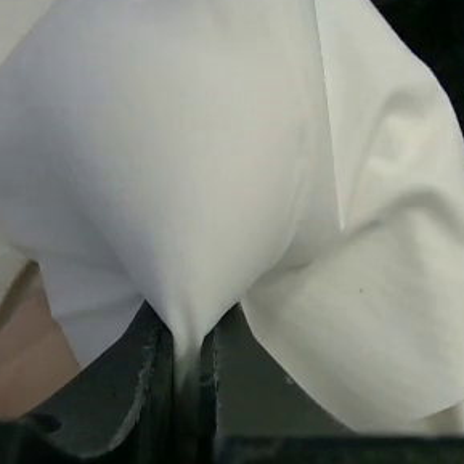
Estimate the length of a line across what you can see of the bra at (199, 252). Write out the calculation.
Physical size: about 10.5 cm
Endpoints: (70, 343), (438, 85)
Apparent size = sqrt((438 - 70)^2 + (343 - 85)^2) = 449 px
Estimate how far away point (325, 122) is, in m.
0.129
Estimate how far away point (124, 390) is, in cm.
8.3
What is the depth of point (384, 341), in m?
0.141
